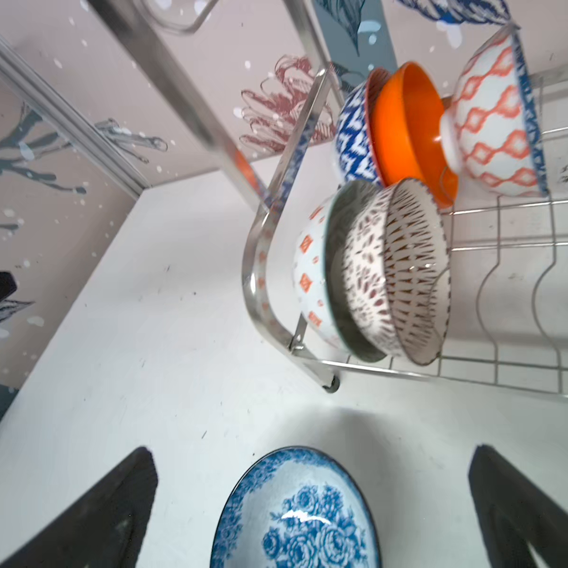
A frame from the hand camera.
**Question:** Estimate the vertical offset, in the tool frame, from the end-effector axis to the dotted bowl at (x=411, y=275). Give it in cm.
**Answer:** down: 2.6 cm

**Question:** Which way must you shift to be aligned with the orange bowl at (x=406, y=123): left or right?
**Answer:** right

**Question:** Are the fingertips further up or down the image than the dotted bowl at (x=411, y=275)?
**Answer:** down

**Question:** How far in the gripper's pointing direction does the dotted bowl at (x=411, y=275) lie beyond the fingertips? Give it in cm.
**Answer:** 17.1 cm

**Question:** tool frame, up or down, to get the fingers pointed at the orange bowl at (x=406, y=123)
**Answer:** up

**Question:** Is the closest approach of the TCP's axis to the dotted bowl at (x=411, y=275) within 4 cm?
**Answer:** no

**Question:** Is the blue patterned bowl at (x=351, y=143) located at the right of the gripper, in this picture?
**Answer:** yes

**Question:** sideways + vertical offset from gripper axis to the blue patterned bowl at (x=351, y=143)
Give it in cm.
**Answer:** right: 3.3 cm, up: 6.5 cm

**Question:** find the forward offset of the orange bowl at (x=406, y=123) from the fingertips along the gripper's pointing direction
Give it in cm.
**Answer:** 18.2 cm

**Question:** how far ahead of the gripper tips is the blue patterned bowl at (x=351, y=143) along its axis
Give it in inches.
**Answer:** 8.0 in

